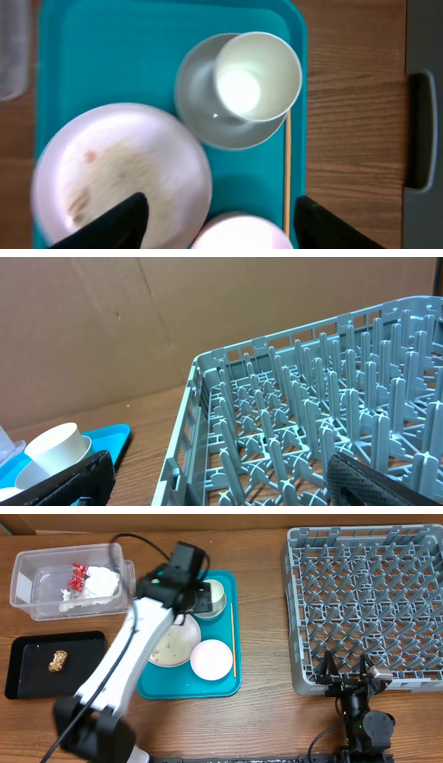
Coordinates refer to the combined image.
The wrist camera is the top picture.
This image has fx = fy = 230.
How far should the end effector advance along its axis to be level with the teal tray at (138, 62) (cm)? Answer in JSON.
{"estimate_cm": 20.1}
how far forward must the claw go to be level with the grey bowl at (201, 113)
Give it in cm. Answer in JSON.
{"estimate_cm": 17.3}
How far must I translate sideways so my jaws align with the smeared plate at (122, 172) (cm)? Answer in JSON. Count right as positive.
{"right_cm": -11.5}
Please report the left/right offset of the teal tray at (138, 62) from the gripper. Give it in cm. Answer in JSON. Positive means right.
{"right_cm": -9.9}
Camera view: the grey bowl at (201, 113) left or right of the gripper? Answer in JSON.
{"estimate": "left"}
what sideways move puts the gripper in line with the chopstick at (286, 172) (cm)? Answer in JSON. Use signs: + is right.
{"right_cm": 8.2}
